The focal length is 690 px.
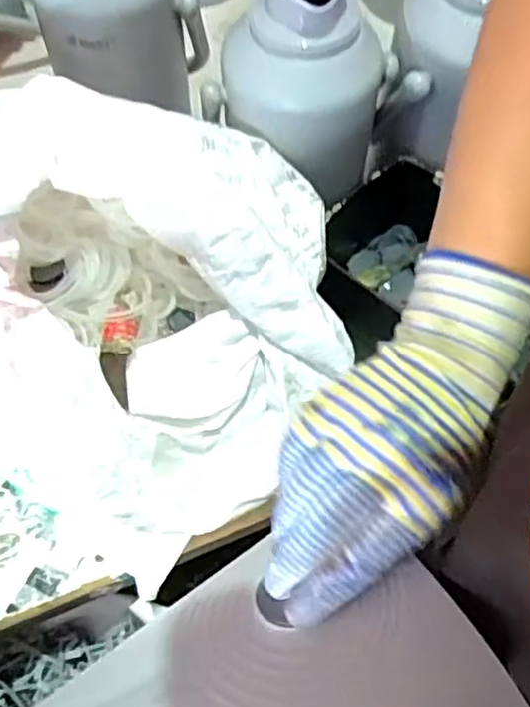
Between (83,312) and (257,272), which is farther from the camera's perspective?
(83,312)

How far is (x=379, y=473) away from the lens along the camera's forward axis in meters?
0.291

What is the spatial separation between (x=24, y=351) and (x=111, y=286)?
6.26 inches

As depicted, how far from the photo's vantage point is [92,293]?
73.9cm

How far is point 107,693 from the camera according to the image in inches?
12.57

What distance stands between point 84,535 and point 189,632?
43.2 centimetres

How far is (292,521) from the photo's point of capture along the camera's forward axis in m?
0.304

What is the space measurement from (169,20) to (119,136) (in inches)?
8.52

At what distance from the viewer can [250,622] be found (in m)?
0.318

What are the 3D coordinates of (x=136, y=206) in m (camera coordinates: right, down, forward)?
(-0.120, -0.135, 0.649)

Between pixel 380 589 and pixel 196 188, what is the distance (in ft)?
1.516

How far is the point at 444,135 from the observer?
0.788 metres

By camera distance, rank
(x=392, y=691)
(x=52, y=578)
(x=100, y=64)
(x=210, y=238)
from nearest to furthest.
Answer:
(x=392, y=691), (x=210, y=238), (x=52, y=578), (x=100, y=64)

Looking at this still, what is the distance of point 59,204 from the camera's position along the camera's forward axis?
2.471 ft

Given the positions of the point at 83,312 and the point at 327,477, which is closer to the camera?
the point at 327,477

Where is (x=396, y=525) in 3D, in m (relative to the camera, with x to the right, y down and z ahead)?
(0.056, 0.074, 0.292)

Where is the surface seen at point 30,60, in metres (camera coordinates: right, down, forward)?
(-0.372, -0.460, 1.121)

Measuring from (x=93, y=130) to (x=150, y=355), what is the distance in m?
0.217

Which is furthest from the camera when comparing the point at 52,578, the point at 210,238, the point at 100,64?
the point at 100,64

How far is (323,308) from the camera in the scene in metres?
0.680

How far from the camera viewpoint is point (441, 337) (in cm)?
33.4

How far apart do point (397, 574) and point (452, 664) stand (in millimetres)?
44

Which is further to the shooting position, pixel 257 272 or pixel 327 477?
pixel 257 272
